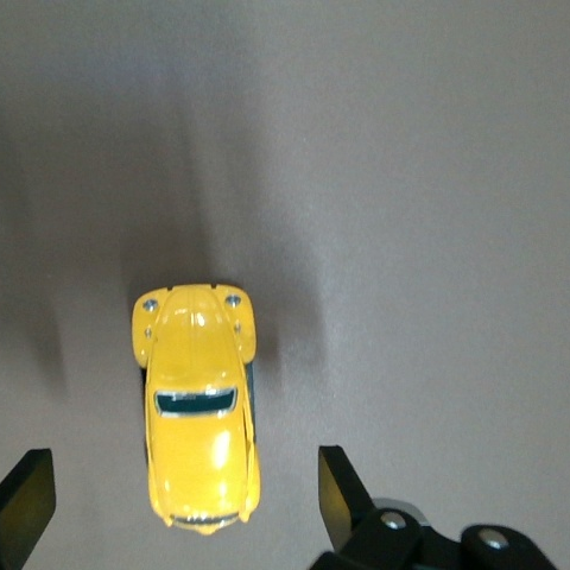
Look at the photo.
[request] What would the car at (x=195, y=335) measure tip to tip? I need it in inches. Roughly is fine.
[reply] approx. 3 inches
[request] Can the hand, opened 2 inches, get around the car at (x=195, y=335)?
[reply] yes
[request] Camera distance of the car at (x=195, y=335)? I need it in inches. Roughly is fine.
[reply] approx. 6 inches
